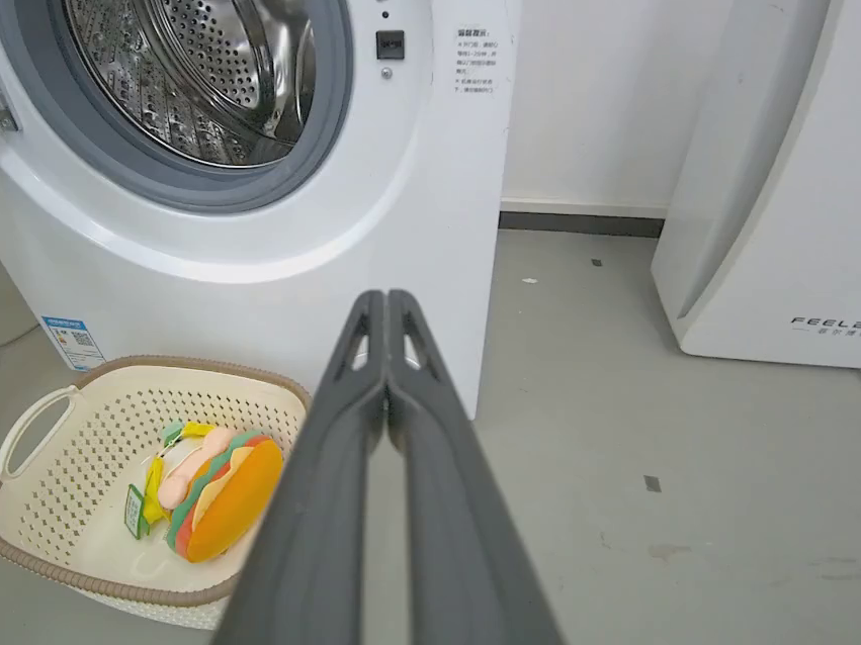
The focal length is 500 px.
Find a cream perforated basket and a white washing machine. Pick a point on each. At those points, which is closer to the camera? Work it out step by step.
Cream perforated basket: pixel (52, 525), depth ≈ 51.9 cm
White washing machine: pixel (204, 90), depth ≈ 78.7 cm
Compare the depths: 51.9 < 78.7
Closer: cream perforated basket
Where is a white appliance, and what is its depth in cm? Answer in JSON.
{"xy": [839, 262], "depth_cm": 57.6}
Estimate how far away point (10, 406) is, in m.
0.745
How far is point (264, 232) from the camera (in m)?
0.534
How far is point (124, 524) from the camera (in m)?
0.564
